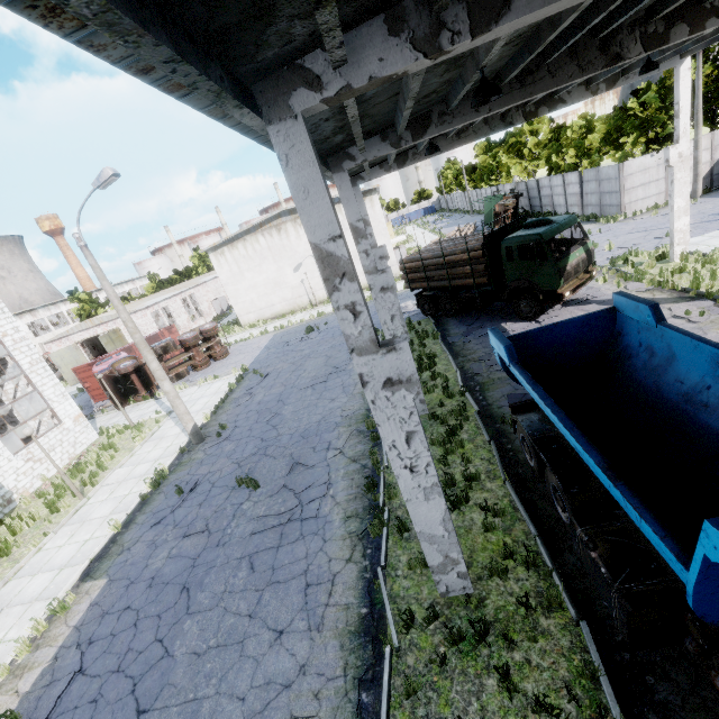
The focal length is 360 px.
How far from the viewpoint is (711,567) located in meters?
2.85

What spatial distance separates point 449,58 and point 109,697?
12.8 metres

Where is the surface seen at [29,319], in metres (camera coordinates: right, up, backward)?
(-54.63, 6.61, -59.56)

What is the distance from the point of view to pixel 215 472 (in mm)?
12859

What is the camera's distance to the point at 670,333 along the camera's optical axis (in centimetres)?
635

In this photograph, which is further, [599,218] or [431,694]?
[599,218]

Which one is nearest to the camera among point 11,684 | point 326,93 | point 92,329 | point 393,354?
point 326,93

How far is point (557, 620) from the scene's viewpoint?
5.55 meters

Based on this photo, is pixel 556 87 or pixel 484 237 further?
pixel 484 237

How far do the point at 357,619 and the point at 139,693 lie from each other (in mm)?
4270

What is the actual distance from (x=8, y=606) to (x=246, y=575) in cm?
762

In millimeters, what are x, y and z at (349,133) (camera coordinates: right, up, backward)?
(-206, 4875, -7742)

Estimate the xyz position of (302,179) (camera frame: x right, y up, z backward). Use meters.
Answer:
(-0.61, 1.95, -3.90)

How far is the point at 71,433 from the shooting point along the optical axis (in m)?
19.1

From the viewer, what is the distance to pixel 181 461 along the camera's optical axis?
14.5 metres

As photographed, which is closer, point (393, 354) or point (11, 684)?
point (393, 354)

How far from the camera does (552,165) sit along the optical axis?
115 ft

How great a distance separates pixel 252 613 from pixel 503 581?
16.5 ft

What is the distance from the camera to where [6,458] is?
52.4 ft

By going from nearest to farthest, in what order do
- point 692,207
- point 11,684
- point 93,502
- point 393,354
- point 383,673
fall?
point 393,354 < point 383,673 < point 11,684 < point 93,502 < point 692,207

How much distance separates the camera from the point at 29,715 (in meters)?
6.95

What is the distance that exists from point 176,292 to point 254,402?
3294 cm

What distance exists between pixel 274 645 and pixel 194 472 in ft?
26.8
